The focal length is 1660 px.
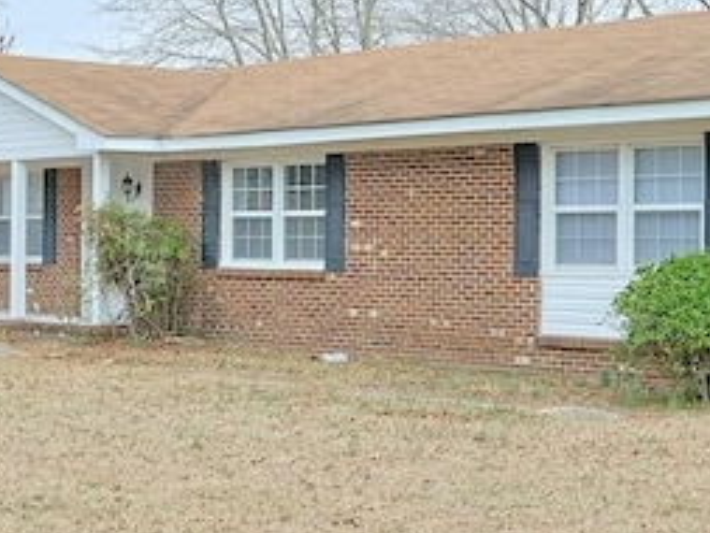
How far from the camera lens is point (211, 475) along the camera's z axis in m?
9.30

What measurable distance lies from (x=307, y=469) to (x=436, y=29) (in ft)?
103

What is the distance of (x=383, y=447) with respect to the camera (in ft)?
33.8

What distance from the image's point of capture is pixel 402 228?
1641 cm

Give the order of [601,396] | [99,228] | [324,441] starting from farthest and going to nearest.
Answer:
1. [99,228]
2. [601,396]
3. [324,441]

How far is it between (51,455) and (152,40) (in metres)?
31.5

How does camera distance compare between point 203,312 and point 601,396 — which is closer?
point 601,396

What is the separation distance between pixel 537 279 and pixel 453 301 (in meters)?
1.09

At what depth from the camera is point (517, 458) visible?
9804 mm

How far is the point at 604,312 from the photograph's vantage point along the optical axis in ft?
47.9

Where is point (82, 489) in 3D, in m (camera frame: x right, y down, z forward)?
(-1.42, 1.17, 8.84)

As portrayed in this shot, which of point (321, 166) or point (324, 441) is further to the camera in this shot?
point (321, 166)

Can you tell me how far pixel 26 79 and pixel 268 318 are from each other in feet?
16.4

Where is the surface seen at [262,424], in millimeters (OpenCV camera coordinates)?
(-627, 1080, 11422)

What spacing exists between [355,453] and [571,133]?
215 inches

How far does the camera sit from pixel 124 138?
61.7 feet

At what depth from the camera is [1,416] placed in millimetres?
11987

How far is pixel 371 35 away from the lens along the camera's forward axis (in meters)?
40.1

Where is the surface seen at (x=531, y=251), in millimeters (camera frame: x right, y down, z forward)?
(1618, -141, 15149)

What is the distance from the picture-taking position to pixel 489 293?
612 inches

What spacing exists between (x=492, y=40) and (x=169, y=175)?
416cm

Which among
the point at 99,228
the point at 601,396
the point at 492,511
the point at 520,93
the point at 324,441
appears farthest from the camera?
the point at 99,228

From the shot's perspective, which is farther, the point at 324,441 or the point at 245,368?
the point at 245,368
